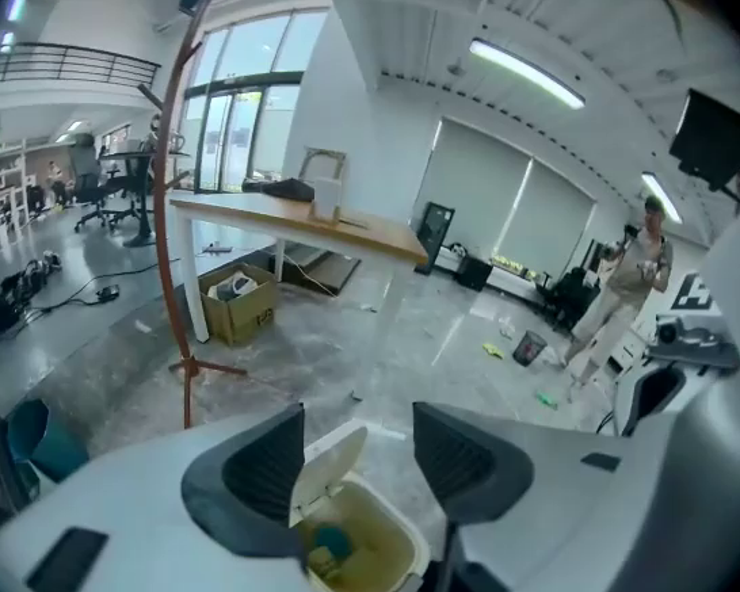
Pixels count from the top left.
Can you tell me whether pixel [378, 271] or pixel [288, 282] is closer to the camera?
a) pixel [288, 282]
b) pixel [378, 271]
-> a)
Of the two, pixel [331, 113] and pixel [519, 232], which one is farther back?
a) pixel [519, 232]
b) pixel [331, 113]
-> a)
What distance is pixel [481, 232] from the camera at?
a) 11.0 feet
b) 5.6 feet
-> a)
How far is pixel [225, 167] from pixel [483, 138]?
a) 16.7 feet
b) 11.4 feet
-> a)
Estimate depth: pixel [483, 138].
a) 8.9 feet
b) 18.9 feet
-> a)
Measure how far pixel [481, 232] and pixel [288, 282] are from each other.
a) 5.2 feet
b) 10.9 feet
c) 7.5 feet
d) 3.6 feet
-> b)
